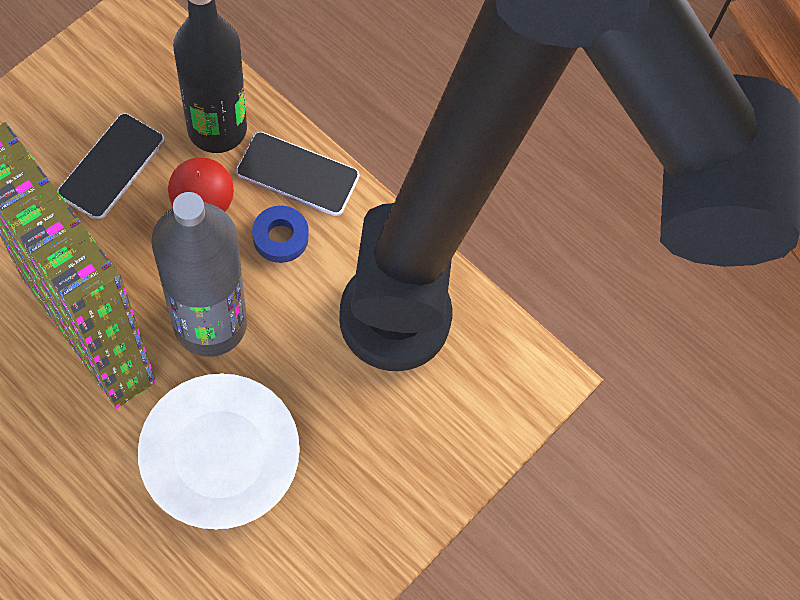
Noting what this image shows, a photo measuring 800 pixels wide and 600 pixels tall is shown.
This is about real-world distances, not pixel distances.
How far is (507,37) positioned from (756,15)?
1.688m

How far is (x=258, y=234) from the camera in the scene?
1.568 meters

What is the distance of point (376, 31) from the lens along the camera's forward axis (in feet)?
9.095

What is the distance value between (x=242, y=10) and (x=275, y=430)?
1.512 metres

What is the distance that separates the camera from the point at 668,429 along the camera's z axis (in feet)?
8.117

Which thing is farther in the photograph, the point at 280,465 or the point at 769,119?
the point at 280,465

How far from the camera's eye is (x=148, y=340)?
5.009 ft

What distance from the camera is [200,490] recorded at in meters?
1.459

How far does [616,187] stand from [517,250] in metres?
0.259

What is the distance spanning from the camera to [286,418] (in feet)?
4.858

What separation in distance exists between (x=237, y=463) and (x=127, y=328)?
0.235m

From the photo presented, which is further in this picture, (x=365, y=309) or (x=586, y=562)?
(x=586, y=562)

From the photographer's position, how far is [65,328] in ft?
4.651

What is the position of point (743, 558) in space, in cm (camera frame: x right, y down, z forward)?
(63.6, 47.9, 238.8)

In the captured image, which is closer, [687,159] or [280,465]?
[687,159]

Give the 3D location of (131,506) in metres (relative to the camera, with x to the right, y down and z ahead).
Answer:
(-0.302, 0.232, 1.451)

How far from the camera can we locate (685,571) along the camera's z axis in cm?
237.1
